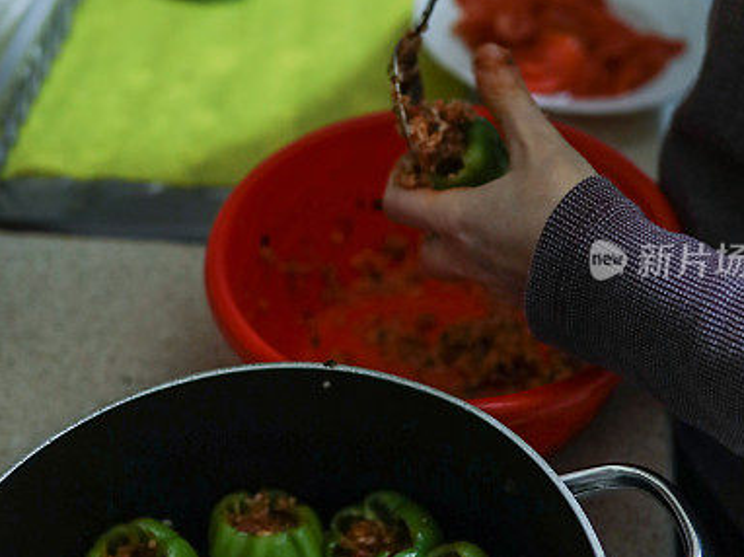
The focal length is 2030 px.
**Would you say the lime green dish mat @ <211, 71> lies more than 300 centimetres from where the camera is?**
No

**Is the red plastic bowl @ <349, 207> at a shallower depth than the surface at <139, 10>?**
Yes

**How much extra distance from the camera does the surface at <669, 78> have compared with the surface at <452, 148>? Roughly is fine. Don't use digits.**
Twenty-six centimetres

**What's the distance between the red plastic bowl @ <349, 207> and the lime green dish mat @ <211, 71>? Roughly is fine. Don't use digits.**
Twenty-four centimetres

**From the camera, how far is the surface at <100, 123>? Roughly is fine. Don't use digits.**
One hundred forty-eight centimetres

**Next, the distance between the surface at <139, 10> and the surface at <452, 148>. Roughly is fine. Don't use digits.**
Forty-eight centimetres

